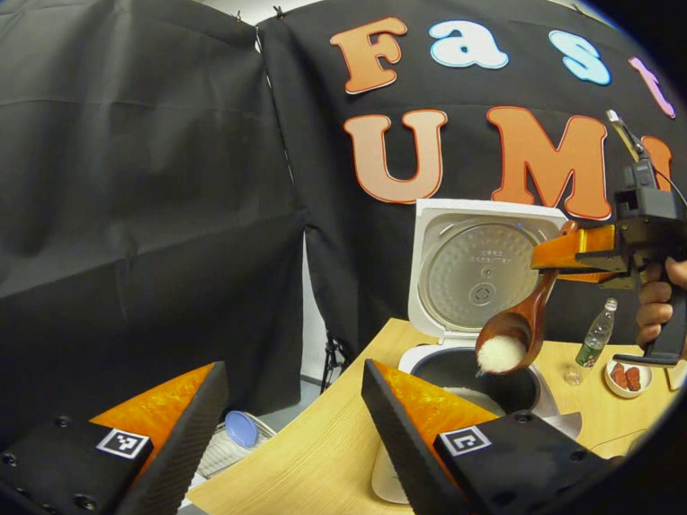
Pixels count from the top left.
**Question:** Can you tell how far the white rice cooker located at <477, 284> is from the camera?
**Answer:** 40.9 centimetres

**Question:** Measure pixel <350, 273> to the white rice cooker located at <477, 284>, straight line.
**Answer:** 68.0 centimetres

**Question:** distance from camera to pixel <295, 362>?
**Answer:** 112.8 centimetres

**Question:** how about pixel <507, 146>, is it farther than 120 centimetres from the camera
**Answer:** nope

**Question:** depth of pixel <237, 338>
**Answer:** 79.1 centimetres

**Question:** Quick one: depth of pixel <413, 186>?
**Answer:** 80.3 centimetres

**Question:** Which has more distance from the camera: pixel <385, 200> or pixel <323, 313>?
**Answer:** pixel <323, 313>

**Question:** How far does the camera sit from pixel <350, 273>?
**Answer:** 106.3 centimetres

